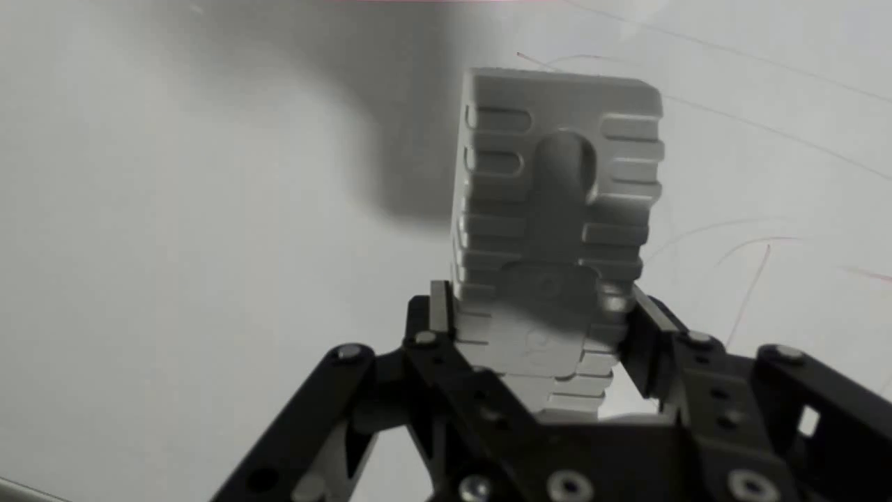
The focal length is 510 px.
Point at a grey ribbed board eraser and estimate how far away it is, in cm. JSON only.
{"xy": [559, 155], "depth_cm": 13.6}
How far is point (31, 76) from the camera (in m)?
0.332
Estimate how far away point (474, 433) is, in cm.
8.6
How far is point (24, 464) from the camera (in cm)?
38.8
